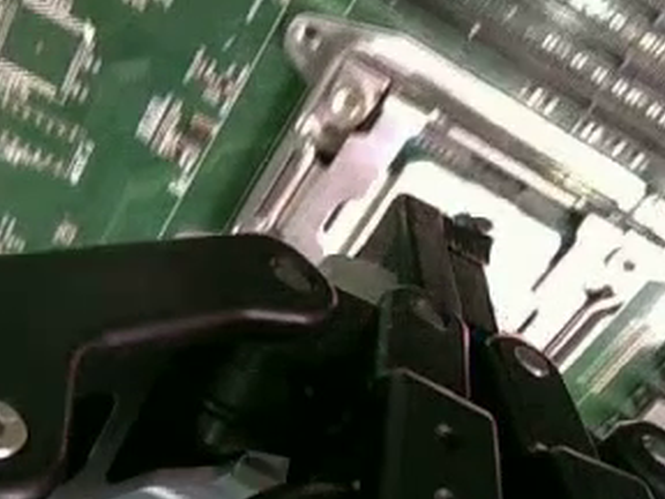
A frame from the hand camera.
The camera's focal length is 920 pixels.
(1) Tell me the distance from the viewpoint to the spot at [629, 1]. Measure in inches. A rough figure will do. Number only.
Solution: 7
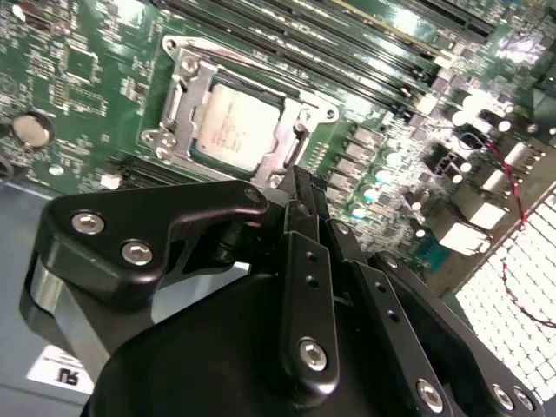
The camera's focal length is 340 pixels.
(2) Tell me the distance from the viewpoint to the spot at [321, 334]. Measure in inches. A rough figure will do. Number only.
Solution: 3
